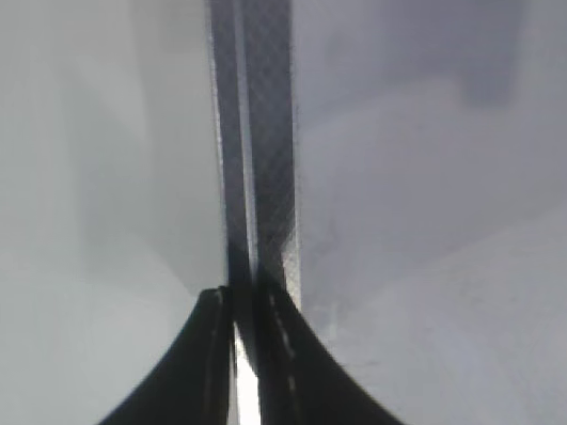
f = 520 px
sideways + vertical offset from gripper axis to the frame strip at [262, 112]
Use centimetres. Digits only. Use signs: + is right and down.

(0.3, -5.1)

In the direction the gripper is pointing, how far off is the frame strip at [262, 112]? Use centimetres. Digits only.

1.2

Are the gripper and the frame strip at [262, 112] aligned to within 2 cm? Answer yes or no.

no

